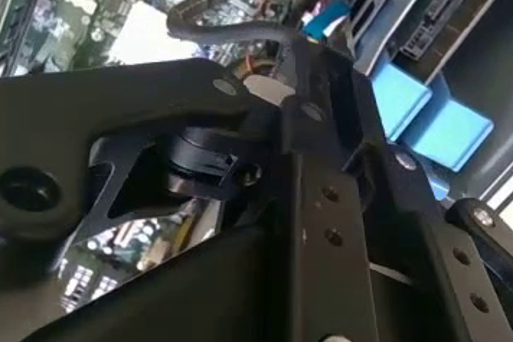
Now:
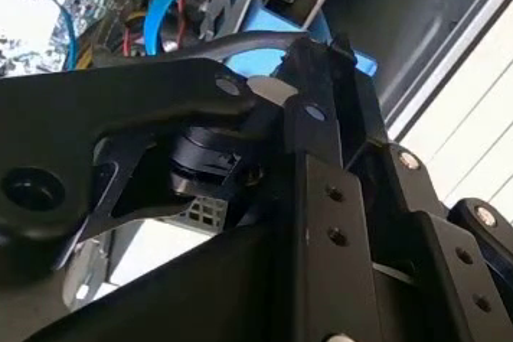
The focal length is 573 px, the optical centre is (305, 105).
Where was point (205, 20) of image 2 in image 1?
hidden
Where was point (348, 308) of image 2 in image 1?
on the gripper
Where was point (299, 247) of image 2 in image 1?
on the gripper
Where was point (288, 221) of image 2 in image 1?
on the gripper
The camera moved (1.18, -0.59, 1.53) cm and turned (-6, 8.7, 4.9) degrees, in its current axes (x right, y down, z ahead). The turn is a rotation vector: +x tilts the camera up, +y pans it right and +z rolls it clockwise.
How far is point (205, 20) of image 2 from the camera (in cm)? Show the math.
Same point in image 1: hidden, so can't triangulate
Estimated depth ~ 25.7 cm
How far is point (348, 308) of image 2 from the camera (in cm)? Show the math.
Same point in image 1: it moves with the camera, so can't triangulate
Estimated depth ~ 7.2 cm
